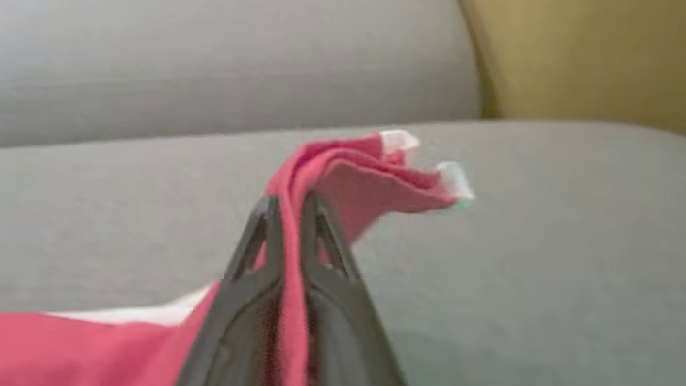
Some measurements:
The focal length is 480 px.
Along the camera's viewing axis, the spot at pixel (173, 141) is 333mm out.
The spot at pixel (223, 14) appears at a camera distance of 453mm.
The camera sees the spot at pixel (435, 101) at a depth of 457mm.
The nearer to the camera, of the spot at pixel (121, 221) and the spot at pixel (657, 3), is the spot at pixel (121, 221).
The z-distance from the camera to the spot at pixel (1, 53) is 437mm.
The distance between the lens and the spot at pixel (563, 163) is 314mm.
